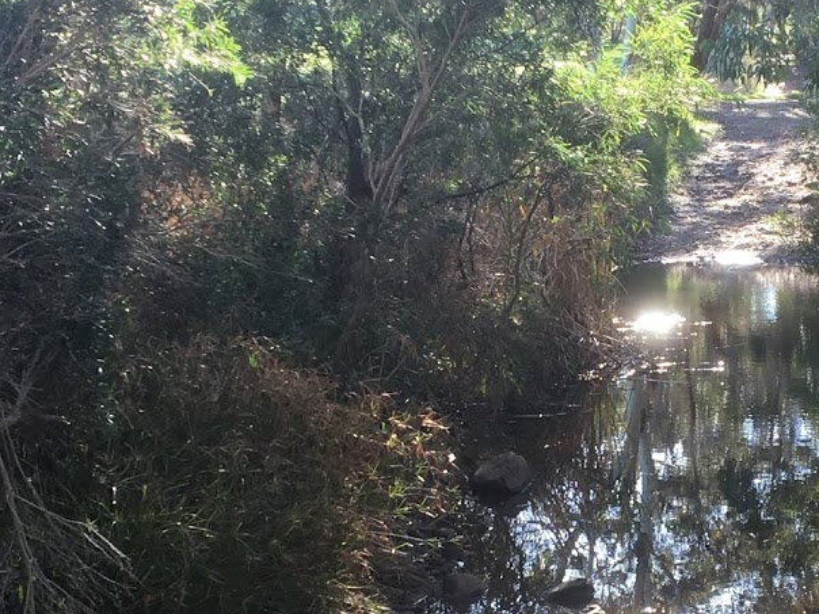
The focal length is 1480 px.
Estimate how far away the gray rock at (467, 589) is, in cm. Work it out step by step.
Edges: (443, 587), (486, 587)
Actual size ≈ 25.8 cm
Size in pixels = 486 - 443 = 43 px
Depth = focal length × actual size / size in pixels = 1480 × 25.8 / 43 = 888.0 cm
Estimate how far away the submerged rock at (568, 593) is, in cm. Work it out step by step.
Edges: (545, 593), (594, 593)
Actual size ≈ 29.4 cm
Size in pixels = 594 - 545 = 49 px
Depth = focal length × actual size / size in pixels = 1480 × 29.4 / 49 = 888.0 cm
